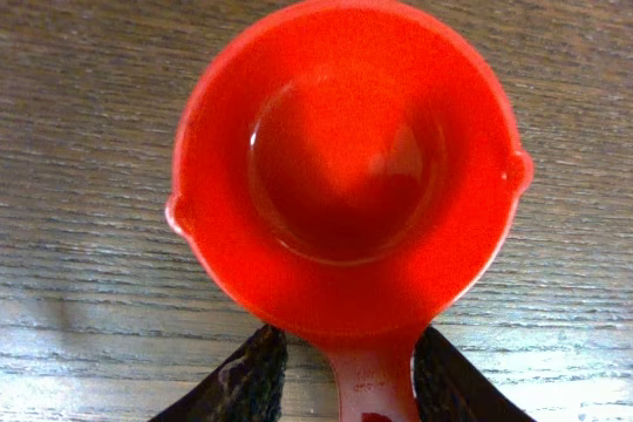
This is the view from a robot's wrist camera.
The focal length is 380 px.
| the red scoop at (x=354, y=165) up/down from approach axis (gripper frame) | up: 0.042 m |
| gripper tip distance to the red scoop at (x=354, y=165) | 0.045 m |
